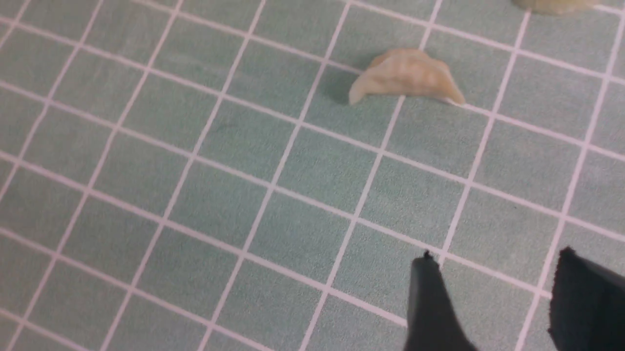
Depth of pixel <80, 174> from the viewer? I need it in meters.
Approx. 0.259 meters
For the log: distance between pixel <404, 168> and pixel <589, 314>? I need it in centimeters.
Approx. 15.0 centimeters
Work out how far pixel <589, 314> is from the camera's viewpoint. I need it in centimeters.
Approx. 9.3 centimeters
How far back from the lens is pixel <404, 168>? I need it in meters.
Approx. 0.239 meters
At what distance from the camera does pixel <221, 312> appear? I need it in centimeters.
Approx. 23.5 centimeters
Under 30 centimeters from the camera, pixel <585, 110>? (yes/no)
Yes
